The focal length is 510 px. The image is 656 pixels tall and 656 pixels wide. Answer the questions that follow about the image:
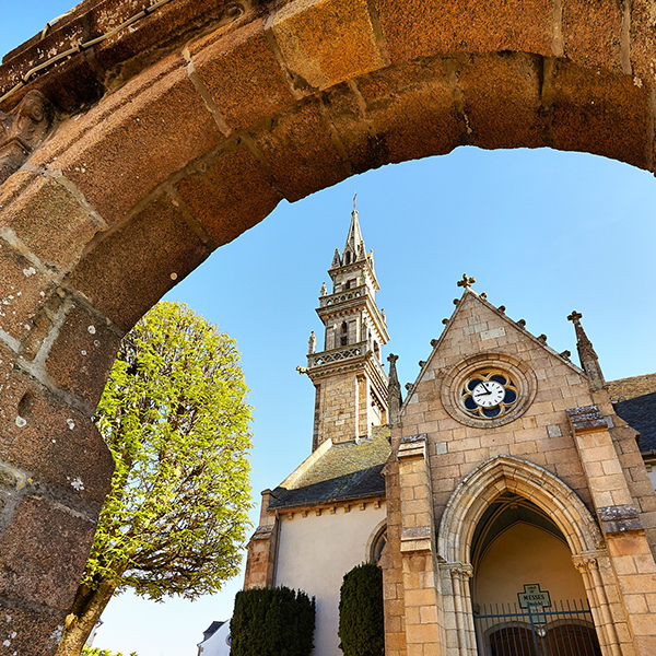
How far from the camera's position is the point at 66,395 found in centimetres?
183

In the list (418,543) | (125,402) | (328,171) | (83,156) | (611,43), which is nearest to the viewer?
(611,43)

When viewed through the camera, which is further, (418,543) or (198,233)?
(418,543)

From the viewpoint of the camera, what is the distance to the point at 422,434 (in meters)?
11.7

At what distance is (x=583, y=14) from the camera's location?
62.1 inches

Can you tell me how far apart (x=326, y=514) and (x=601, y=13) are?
16.7 meters

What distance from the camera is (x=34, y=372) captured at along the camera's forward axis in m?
1.75

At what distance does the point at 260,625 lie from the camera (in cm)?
1356

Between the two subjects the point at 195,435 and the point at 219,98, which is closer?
the point at 219,98

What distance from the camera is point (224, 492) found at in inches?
498

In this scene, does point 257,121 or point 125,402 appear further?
point 125,402

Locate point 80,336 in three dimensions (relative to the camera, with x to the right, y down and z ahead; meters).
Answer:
(-0.94, 0.03, 1.93)

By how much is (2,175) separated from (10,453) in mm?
1160

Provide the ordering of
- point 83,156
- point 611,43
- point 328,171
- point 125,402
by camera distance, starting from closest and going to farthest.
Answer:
point 611,43 → point 83,156 → point 328,171 → point 125,402

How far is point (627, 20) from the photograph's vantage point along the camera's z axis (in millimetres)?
1512

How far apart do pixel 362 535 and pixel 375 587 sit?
2.75 m

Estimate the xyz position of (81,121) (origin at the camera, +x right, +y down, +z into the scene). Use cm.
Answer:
(-101, -84, 208)

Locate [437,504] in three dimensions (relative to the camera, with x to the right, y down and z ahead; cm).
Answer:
(231, 371, 1066)

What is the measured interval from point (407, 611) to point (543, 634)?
3216mm

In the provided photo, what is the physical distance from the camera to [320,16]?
185cm

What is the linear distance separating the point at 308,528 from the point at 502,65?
54.9 feet

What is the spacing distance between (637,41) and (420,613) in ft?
31.8

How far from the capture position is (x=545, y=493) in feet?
33.0
